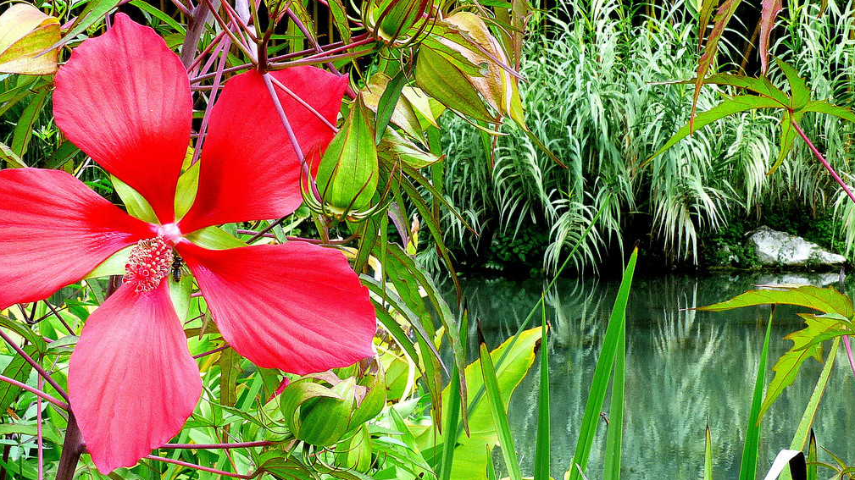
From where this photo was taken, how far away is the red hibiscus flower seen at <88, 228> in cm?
The red hibiscus flower seen at <88, 228> sits about 36.8 centimeters away.

